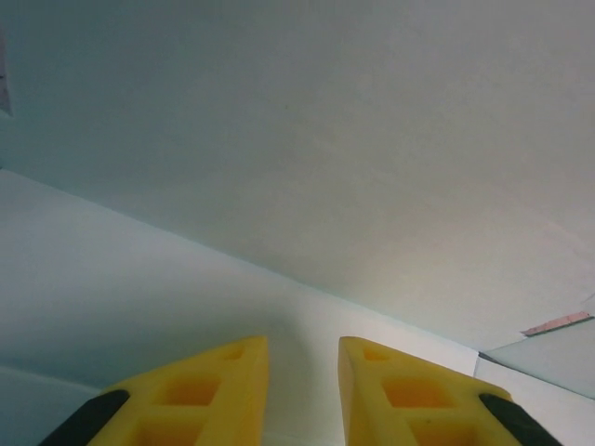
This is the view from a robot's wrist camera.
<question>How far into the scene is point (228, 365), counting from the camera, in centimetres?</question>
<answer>7.4 centimetres.</answer>
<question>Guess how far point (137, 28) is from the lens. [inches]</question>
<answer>2.1 inches.</answer>
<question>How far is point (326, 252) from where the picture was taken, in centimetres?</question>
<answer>9.2 centimetres.</answer>
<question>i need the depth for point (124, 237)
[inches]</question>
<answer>3.6 inches.</answer>
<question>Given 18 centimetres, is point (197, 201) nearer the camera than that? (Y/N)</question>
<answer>Y.</answer>
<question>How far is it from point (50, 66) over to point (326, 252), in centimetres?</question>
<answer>6.8 centimetres.</answer>
